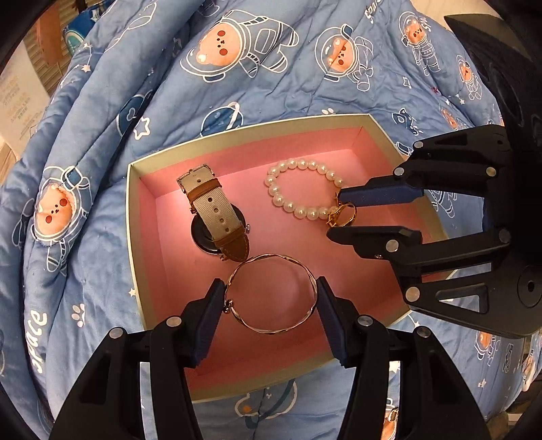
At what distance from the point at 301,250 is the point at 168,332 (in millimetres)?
108

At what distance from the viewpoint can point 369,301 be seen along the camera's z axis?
14.0 centimetres

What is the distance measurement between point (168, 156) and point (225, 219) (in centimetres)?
6.8

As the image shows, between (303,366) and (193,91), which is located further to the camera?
(193,91)

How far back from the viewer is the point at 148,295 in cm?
9.4

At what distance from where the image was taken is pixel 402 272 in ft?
0.272

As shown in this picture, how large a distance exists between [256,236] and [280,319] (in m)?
0.062

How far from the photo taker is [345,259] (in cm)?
15.1

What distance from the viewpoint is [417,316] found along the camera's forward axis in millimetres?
133

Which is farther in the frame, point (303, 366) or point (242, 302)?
point (242, 302)

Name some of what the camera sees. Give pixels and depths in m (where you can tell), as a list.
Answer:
- bangle (271, 293)
- box (133, 236): 0.099 m

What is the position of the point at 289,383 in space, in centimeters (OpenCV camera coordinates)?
(1.3, 10.7, 11.3)

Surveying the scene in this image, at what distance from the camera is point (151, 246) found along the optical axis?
122mm

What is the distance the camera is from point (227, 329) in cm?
12.6

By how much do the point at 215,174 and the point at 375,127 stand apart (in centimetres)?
14.3

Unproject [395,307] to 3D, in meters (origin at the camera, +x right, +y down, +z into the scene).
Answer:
(0.083, 0.053, 0.113)

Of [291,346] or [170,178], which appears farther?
[170,178]

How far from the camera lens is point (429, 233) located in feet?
0.414
